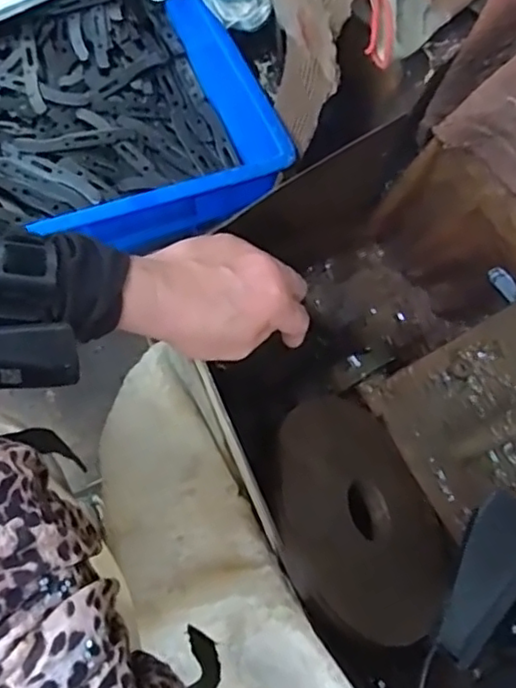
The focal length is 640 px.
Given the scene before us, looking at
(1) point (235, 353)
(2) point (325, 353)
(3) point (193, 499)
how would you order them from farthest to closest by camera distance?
(2) point (325, 353) → (3) point (193, 499) → (1) point (235, 353)

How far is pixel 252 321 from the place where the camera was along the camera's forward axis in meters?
0.403

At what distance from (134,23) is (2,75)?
0.156 metres

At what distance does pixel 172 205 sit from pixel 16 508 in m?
0.372

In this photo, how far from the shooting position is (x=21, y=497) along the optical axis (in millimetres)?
238

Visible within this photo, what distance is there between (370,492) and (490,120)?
304mm

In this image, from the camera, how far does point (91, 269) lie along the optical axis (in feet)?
1.169

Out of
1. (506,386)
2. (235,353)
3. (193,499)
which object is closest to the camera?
(235,353)

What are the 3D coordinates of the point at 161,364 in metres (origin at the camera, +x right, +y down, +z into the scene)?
(-0.082, 0.017, 0.539)

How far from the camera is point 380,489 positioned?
0.562 meters

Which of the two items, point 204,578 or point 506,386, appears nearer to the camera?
point 506,386

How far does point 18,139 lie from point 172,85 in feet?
0.575

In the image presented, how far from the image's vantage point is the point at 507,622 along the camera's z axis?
257 millimetres

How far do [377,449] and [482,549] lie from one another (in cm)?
31.6

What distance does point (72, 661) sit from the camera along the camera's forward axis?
218 millimetres

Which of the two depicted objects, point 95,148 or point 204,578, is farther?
point 95,148

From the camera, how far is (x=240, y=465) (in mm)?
542

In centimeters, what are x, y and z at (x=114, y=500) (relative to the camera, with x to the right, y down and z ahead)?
(-13.0, 14.0, 57.7)

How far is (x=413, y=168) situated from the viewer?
0.491 metres

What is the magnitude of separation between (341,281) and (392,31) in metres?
0.271

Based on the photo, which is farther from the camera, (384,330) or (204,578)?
(384,330)

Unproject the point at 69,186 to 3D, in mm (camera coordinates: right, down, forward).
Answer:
(-194, -163, 642)

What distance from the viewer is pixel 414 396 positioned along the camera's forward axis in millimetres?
554
